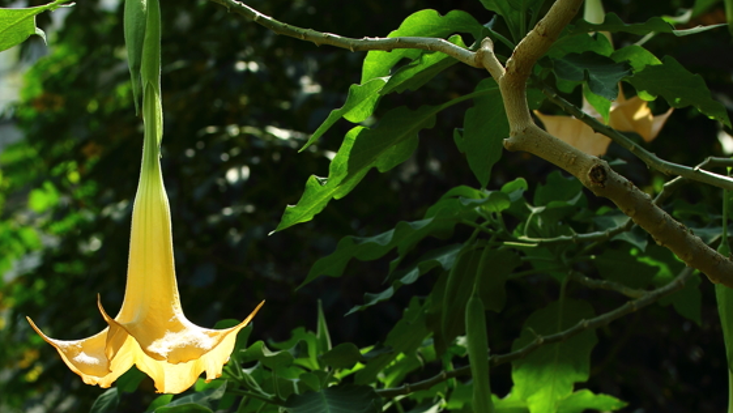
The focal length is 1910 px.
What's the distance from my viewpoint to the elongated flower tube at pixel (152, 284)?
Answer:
about 114 centimeters
